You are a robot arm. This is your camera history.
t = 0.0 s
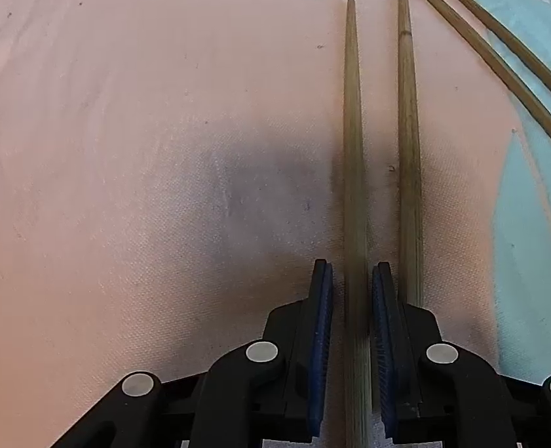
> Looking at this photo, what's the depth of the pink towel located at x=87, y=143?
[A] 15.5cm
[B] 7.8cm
A
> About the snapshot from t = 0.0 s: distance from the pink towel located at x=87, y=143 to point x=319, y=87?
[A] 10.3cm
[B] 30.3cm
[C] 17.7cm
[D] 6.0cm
A
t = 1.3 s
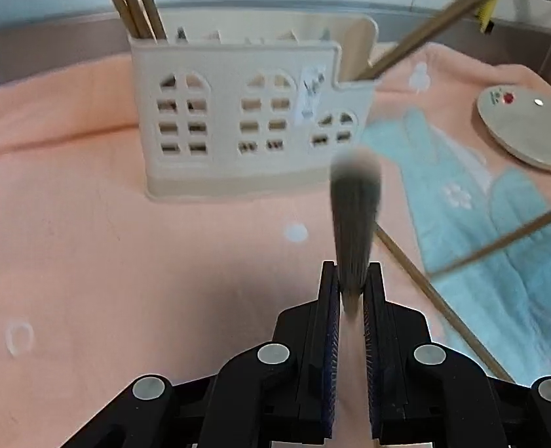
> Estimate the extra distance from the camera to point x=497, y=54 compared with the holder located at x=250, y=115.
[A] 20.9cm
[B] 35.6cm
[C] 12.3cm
A
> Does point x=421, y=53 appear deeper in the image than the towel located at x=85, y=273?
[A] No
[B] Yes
B
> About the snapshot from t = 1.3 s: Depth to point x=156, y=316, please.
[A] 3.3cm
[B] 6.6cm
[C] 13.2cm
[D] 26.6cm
D
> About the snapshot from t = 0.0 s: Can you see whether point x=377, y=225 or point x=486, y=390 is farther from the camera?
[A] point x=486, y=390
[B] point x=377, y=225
B
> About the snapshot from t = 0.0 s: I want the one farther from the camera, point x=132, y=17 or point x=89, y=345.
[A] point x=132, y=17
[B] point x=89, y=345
A
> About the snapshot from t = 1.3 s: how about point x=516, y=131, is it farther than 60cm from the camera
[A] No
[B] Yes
A
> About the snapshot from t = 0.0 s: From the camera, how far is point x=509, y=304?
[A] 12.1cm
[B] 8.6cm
A
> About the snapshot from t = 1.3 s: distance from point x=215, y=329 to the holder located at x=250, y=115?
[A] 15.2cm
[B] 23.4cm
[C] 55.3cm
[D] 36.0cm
A
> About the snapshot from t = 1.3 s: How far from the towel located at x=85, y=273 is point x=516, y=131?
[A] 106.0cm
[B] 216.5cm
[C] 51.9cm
C
